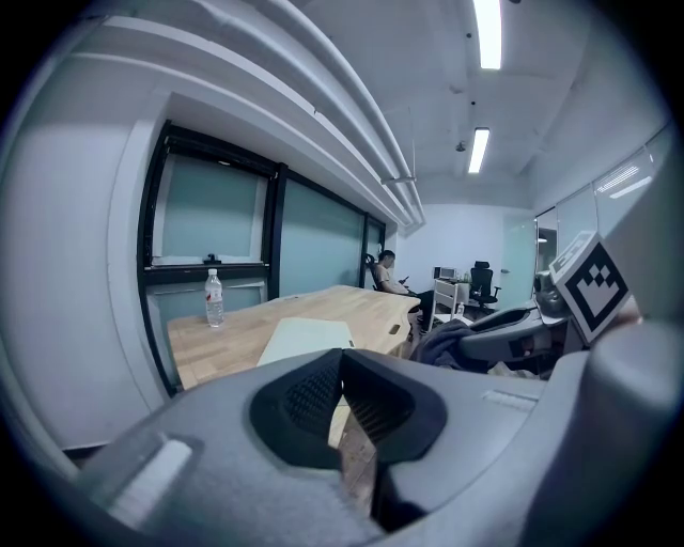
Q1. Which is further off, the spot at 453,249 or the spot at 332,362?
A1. spot at 453,249

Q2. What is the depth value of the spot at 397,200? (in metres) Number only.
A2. 2.56

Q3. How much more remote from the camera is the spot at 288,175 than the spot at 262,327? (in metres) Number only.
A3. 0.70

